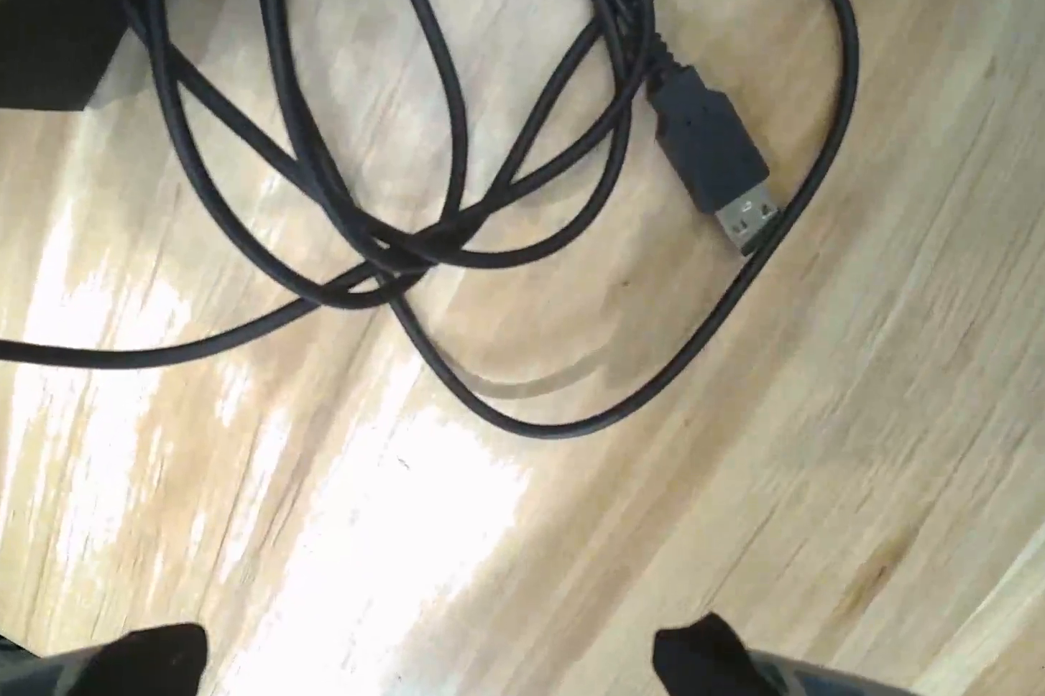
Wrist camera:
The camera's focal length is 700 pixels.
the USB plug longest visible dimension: 4.1 cm
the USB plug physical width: 1.6 cm
